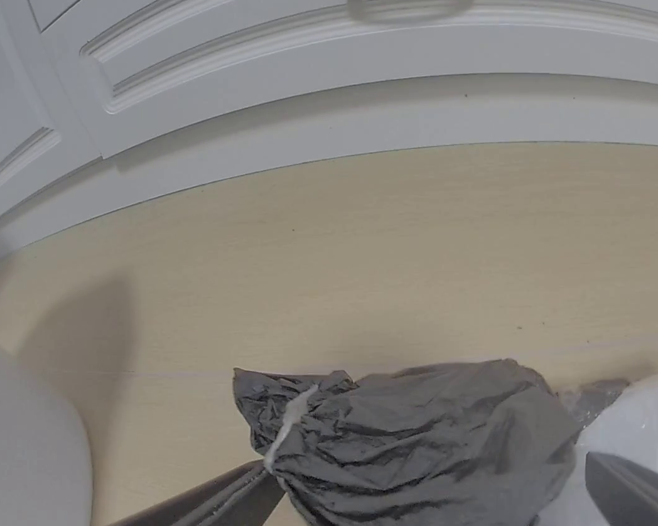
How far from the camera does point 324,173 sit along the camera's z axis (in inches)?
14.19

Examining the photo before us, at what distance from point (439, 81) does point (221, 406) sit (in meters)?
0.328

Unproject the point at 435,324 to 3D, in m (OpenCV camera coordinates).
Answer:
(0.065, 0.038, 0.192)

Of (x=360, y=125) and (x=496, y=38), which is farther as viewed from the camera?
(x=360, y=125)

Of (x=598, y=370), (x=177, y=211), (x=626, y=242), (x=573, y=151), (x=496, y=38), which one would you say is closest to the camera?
(x=598, y=370)

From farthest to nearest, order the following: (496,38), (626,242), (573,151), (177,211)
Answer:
(177,211) → (573,151) → (496,38) → (626,242)

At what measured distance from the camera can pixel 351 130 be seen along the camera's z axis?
34.7 centimetres

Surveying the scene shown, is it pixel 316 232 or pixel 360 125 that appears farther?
pixel 360 125

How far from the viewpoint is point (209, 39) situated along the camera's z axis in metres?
0.291

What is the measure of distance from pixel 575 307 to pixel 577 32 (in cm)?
26.0

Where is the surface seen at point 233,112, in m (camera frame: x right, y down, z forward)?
(-0.109, -0.161, 0.350)

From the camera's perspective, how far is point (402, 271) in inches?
9.06

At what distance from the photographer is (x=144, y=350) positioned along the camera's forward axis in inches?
10.28

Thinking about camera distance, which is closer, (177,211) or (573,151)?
(573,151)

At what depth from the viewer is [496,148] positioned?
0.316 m

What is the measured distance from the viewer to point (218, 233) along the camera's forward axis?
340 millimetres

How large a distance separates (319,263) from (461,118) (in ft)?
0.701

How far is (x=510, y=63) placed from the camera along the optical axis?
0.251 metres

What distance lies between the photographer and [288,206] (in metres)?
0.335

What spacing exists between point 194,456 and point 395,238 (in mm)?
208

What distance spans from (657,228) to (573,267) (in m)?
0.106

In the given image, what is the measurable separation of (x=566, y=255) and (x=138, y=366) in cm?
34.5

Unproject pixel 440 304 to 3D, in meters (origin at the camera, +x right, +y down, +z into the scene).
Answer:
(0.071, 0.027, 0.200)
